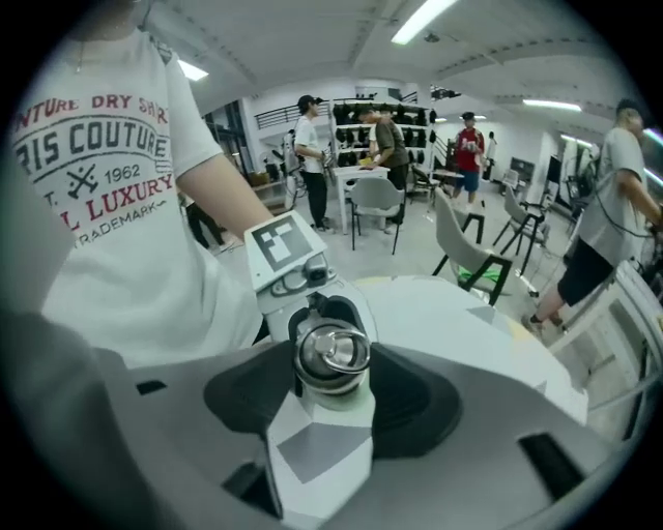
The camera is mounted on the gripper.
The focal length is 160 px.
the depth at the spot at pixel 322,201? Answer in m.
=> 1.82
I'd like the distance from the camera to the spot at pixel 425,286. Answer in m.
=> 0.30
What is the depth value of the spot at pixel 368,267? Answer in m.
=> 1.47
What's the distance to the spot at pixel 280,202 from the camera position? Answer in m.
=> 3.15
How do the spot at pixel 396,339 and the spot at pixel 420,247 compare, which is closer to the camera?
=> spot at pixel 396,339
0.08 m — is the spot at pixel 289,274 closer than that to the camera? Reply YES or NO.
=> NO
Roughly how far is the spot at pixel 368,267 from the spot at pixel 289,274 in the actual scene? Answer in m.
=> 1.35
Work out how far the spot at pixel 280,202 is from the spot at pixel 425,286. Answer in m.
=> 3.47
